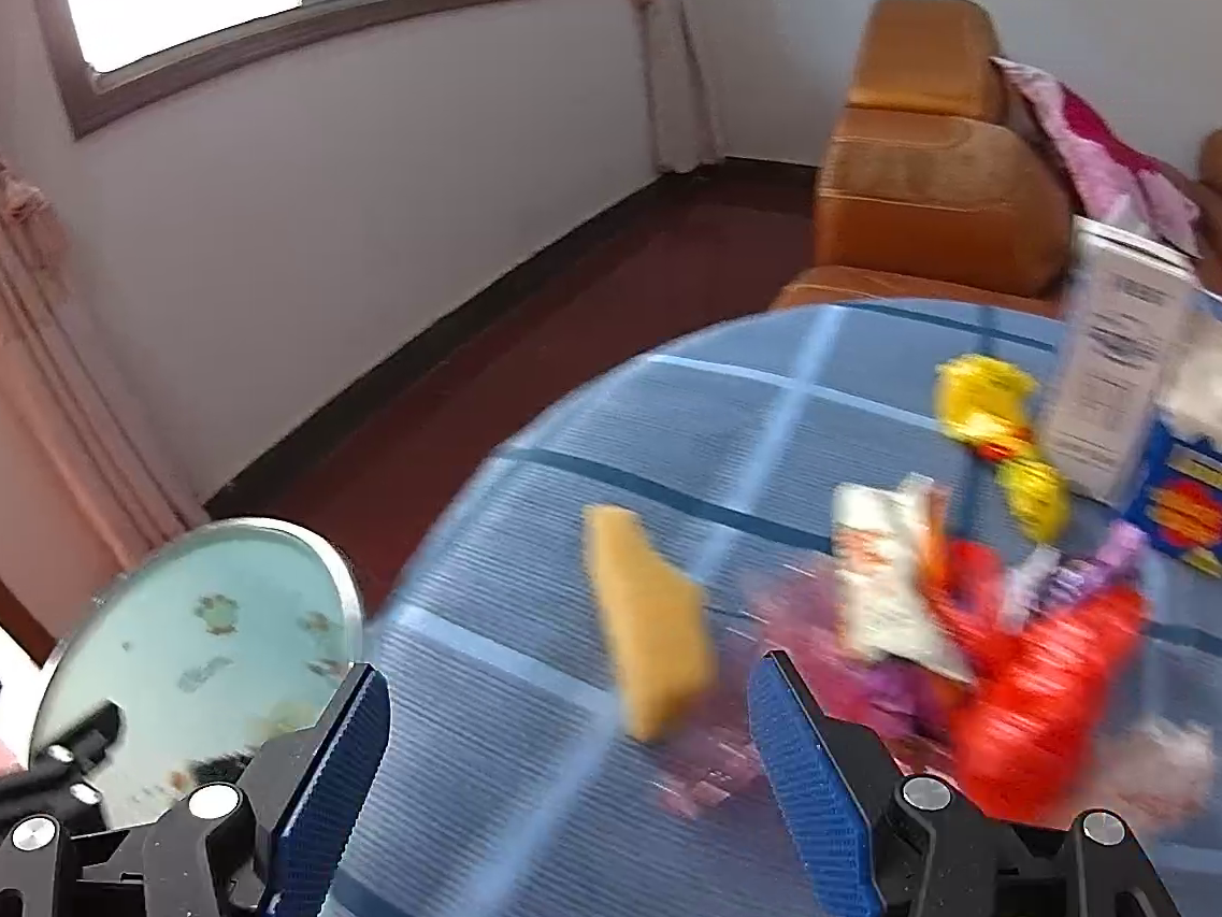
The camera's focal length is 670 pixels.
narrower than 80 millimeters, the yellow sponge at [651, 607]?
yes
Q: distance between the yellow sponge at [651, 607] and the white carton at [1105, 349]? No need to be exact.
Taking depth into account, the yellow sponge at [651, 607] and the white carton at [1105, 349] are 235 millimeters apart.
